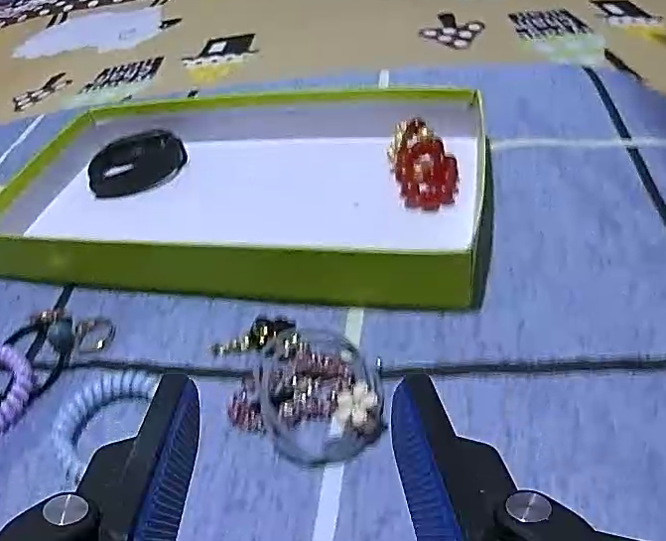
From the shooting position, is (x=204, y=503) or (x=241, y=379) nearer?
(x=204, y=503)

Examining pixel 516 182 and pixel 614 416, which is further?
pixel 516 182

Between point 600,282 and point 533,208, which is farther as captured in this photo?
point 533,208

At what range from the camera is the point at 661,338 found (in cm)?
22.4

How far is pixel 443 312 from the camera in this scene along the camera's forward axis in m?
0.256

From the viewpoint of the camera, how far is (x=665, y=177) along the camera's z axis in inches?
11.88

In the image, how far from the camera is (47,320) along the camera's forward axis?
0.279 metres

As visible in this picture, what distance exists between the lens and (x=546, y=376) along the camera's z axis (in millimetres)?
221

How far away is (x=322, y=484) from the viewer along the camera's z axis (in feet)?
0.664

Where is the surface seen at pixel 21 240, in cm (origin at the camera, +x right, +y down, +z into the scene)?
(-16.3, -1.4, 29.1)

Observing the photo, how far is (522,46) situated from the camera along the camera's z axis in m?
0.631

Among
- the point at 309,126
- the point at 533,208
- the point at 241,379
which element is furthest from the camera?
the point at 309,126

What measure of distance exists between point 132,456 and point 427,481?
4.7cm

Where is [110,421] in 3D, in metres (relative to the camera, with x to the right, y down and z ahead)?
(-0.089, 0.062, 0.232)

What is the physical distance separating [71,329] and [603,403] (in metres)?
0.234

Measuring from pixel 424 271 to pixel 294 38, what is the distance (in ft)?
1.944

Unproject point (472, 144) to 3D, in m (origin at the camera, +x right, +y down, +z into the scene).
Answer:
(0.084, -0.074, 0.353)

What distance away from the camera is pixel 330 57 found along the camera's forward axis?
2.228 feet

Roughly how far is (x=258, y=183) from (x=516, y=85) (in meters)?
0.196

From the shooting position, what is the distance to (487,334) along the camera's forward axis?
0.797 feet

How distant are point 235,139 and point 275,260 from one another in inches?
6.54

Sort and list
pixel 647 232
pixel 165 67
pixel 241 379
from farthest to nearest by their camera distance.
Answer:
pixel 165 67 → pixel 647 232 → pixel 241 379

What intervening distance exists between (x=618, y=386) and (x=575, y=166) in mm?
152
